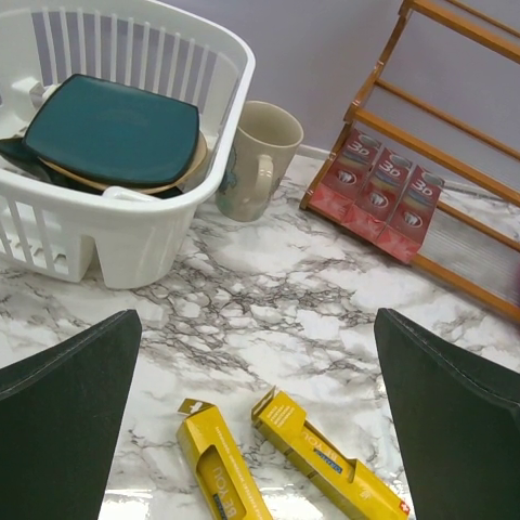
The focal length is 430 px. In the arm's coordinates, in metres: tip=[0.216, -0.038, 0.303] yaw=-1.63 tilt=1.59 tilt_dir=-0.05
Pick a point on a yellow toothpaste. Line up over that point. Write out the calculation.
Yellow toothpaste: pixel (204, 438)
Spot straight below the gripper: (167, 503)
Gap right in the image ≈ 0.020 m
Gap up in the image ≈ 0.044 m
Image right, in the arm's axes = (cos(yaw), sin(yaw)) = (cos(-1.63), sin(-1.63)) = (-0.059, -0.998)
Image up, in the arm's axes = (-sin(yaw), cos(yaw)) = (0.998, -0.059)
Move = gap right * image right + gap up * image up = 0.020 * (-0.059, -0.998) + 0.044 * (0.998, -0.059) = (0.043, -0.023) m
Goal = tip + move = (0.216, -0.038) + (0.043, -0.023) = (0.259, -0.061) m
Distance to move = sqrt(0.043^2 + (-0.023)^2) = 0.049 m
Already lined up (within 0.02 m)? 0.049 >= 0.02, so no
